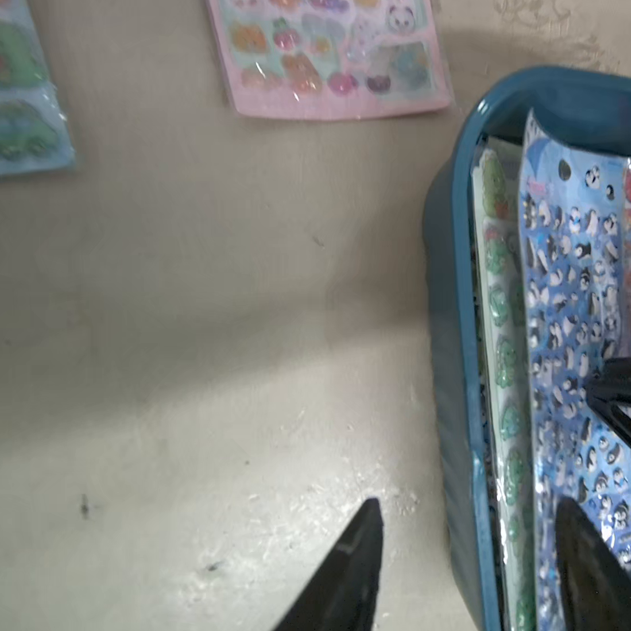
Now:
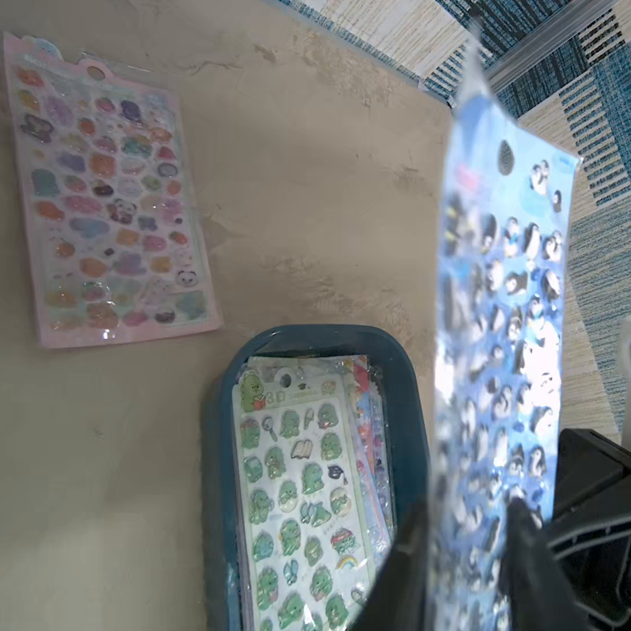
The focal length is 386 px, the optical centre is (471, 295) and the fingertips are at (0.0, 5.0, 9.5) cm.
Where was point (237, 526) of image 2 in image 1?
[482, 387]
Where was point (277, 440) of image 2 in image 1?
[523, 271]
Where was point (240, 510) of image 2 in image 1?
[484, 363]
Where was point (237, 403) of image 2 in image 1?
[478, 196]
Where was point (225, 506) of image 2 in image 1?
[464, 360]
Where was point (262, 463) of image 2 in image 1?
[507, 300]
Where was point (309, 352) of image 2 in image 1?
[569, 143]
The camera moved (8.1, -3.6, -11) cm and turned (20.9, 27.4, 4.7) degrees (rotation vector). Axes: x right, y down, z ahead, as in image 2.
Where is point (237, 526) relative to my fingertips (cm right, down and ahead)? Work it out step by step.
In image 1: (482, 387)
Lens distortion: small, but non-square pixels can throw off triangulation
Depth by eye ≈ 23.1 cm
Right of the camera ≈ -14.0 cm
Down from the camera ≈ 13.0 cm
Offset = (right, down, depth) - fingertips = (-14.0, 13.0, 23.1) - (0.0, 5.0, 9.5) = (-14.0, 8.0, 13.6) cm
Is that point where the fingertips would close? no
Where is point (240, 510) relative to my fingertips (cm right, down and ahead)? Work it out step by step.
In image 1: (484, 363)
Lens distortion: small, but non-square pixels can throw off triangulation
Depth by eye ≈ 23.6 cm
Right of the camera ≈ -14.1 cm
Down from the camera ≈ 12.4 cm
Offset = (right, down, depth) - fingertips = (-14.1, 12.4, 23.6) - (0.0, 5.0, 9.5) = (-14.1, 7.4, 14.1) cm
Is that point where the fingertips would close? no
